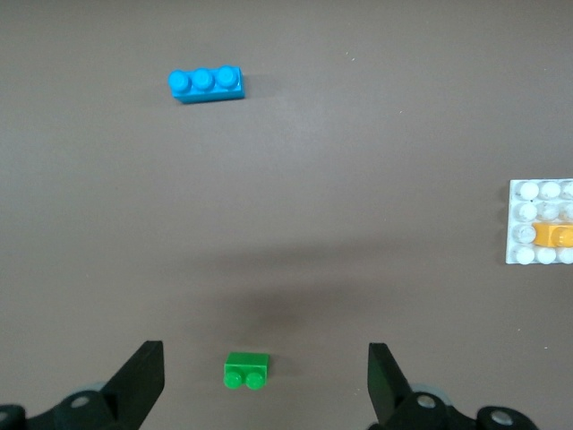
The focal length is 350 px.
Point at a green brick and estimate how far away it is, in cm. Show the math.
Pixel: (246, 370)
Endpoints: (224, 370), (268, 372)
Apparent span = √((268 − 224)² + (372 − 370)²) = 44 px
Actual span ≈ 6.4 cm
Depth = focal length × actual span ÷ apparent span = 350 × 6.4 ÷ 44 = 50.9 cm
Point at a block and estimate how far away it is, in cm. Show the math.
Pixel: (553, 236)
Endpoints: (552, 223), (552, 247)
Apparent span = 247 − 223 = 24 px
Actual span ≈ 3.5 cm
Depth = focal length × actual span ÷ apparent span = 350 × 3.5 ÷ 24 = 51.0 cm
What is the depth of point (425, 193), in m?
0.515
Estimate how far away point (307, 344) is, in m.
0.546
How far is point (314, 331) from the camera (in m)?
0.543
